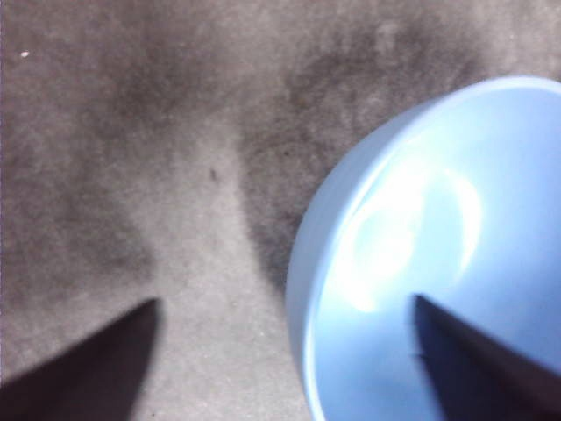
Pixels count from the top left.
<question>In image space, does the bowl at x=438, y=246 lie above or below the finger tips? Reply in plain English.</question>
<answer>The bowl at x=438, y=246 appears above the finger tips in the shot.</answer>
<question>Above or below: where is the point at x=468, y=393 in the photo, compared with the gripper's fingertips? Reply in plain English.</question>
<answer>The point at x=468, y=393 appears below the gripper's fingertips in the photo.</answer>
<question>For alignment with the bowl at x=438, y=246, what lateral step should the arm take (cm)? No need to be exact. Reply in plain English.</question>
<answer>The left-right offset of the bowl at x=438, y=246 with respect to the end effector is 7 centimetres right.</answer>
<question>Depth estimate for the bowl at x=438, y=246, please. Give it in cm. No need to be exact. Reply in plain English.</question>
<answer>The bowl at x=438, y=246 lies at roughly 18 centimetres from the camera.</answer>
